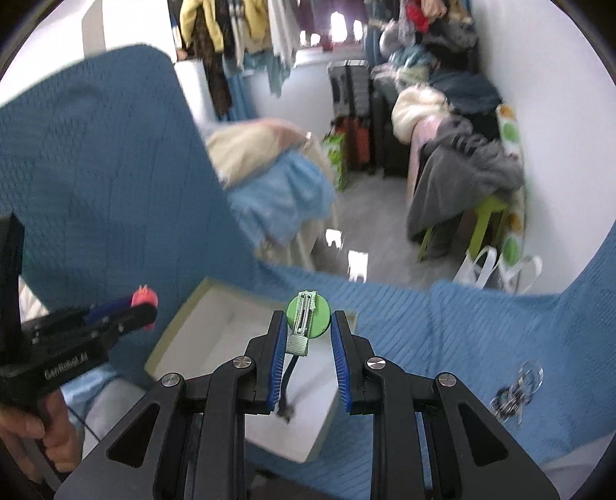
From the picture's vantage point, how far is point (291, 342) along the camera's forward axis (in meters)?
0.113

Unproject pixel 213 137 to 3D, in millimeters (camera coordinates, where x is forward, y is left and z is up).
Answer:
(475, 216, 282)

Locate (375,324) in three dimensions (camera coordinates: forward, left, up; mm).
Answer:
(361, -114, -110)

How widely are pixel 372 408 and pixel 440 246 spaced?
1.013 metres

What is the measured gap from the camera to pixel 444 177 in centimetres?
64.4

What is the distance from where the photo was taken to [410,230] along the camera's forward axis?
0.937 m

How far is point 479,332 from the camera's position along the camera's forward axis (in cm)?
30.6

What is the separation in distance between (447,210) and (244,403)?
0.793 metres

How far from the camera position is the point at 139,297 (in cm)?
16.4

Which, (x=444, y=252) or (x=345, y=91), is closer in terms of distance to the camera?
(x=444, y=252)

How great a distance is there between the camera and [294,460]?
0.518 ft

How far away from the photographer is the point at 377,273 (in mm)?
974

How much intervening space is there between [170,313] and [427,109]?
3.933 ft

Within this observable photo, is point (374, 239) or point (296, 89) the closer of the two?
point (374, 239)

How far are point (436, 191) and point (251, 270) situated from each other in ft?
2.140

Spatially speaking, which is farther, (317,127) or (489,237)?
(317,127)

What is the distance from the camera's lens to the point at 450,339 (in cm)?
30.9
